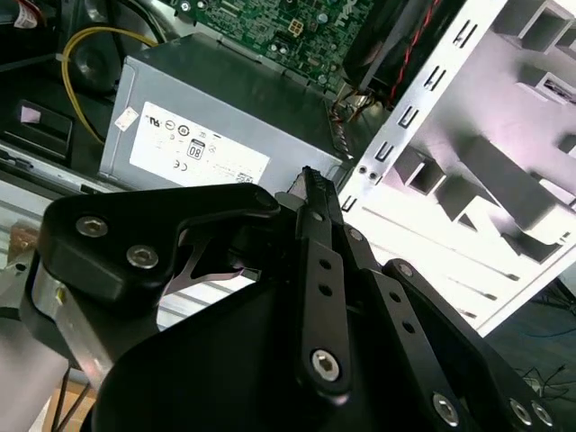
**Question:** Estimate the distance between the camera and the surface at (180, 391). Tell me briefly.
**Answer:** About 5.7 cm from the camera.

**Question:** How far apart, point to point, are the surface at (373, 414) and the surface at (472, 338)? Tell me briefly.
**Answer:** Best guess: 4.6 cm.

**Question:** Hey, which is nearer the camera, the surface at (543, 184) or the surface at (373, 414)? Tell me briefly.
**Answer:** Looks like the surface at (373, 414).

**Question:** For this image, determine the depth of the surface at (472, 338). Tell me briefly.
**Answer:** Close to 9.7 cm.

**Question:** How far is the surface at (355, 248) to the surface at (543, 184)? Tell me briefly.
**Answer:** Around 35.1 cm, point to point.

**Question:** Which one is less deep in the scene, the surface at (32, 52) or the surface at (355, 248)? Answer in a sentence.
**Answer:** The surface at (355, 248) sits closer.

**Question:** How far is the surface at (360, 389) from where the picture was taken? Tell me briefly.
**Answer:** Around 7.1 cm.

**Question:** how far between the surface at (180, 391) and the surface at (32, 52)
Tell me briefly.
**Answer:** About 34.3 cm.

